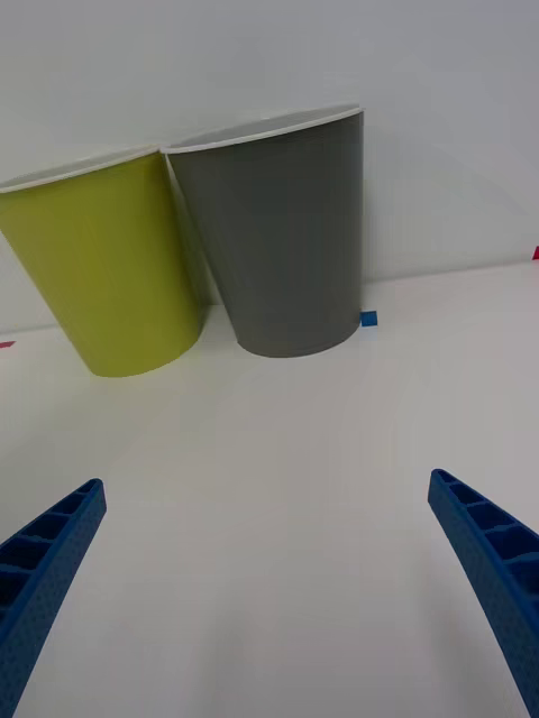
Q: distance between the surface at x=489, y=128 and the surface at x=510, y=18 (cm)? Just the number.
9.5
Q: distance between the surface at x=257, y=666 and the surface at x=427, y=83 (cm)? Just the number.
55.2
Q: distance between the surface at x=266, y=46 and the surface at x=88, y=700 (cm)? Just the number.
60.6
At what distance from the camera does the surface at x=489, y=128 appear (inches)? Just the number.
18.9
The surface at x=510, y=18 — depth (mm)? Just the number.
420
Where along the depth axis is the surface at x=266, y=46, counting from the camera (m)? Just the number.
0.483
